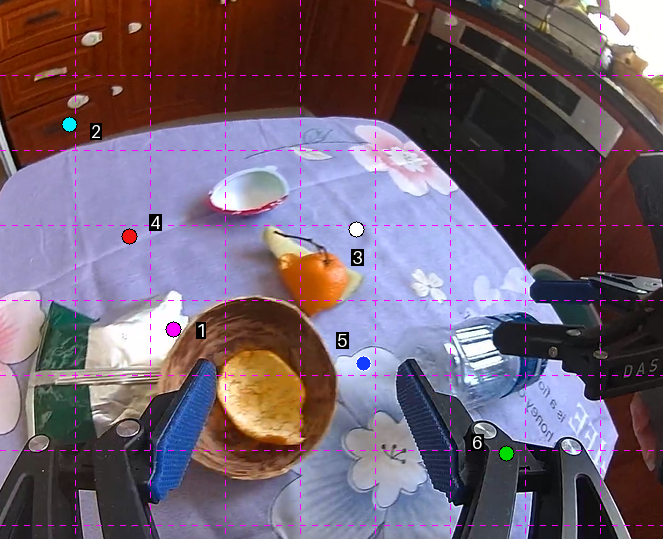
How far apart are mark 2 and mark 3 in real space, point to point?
45.2 inches.

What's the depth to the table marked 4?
9.4 inches.

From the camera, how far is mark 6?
2.5 inches.

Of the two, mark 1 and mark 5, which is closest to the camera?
Mark 1.

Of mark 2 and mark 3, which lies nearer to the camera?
Mark 3.

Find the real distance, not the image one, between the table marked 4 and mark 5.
8.6 inches.

